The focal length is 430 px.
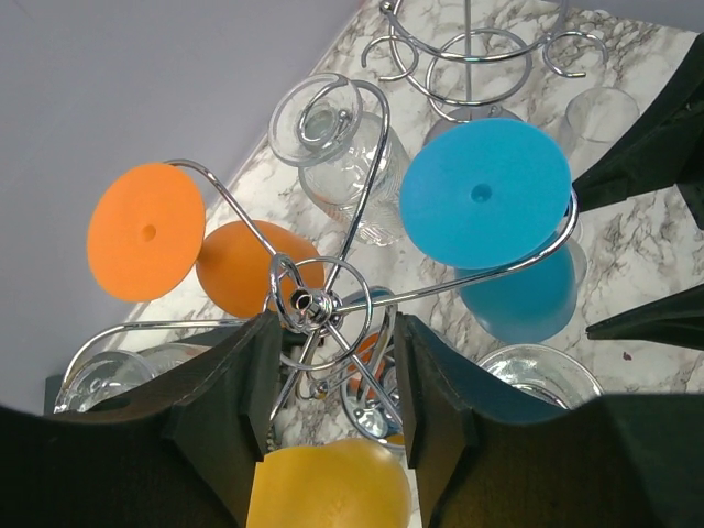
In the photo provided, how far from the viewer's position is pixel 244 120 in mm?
647

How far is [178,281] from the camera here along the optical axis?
0.213m

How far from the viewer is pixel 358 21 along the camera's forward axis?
72.5 cm

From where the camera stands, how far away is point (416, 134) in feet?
2.025

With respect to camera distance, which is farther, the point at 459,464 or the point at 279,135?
the point at 279,135

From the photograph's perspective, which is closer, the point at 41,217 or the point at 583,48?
the point at 41,217

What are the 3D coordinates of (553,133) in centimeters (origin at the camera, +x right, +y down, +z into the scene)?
(26.3, -18.0, 56.8)

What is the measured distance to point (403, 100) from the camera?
644 millimetres

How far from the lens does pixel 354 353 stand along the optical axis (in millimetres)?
202

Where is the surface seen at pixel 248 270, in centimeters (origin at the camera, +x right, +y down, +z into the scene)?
(-7.1, 0.0, 28.5)

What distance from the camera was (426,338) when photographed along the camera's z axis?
4.50 inches

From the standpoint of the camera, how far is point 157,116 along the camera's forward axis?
1.733ft

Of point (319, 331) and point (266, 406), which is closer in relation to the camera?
point (266, 406)

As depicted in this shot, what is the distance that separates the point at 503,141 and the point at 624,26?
22.73 inches

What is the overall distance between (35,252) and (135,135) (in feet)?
0.574

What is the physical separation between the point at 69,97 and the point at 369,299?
16.75 inches

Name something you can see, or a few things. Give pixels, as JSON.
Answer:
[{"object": "wine glass rack", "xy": [311, 303]}]

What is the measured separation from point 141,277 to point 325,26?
62.2 cm
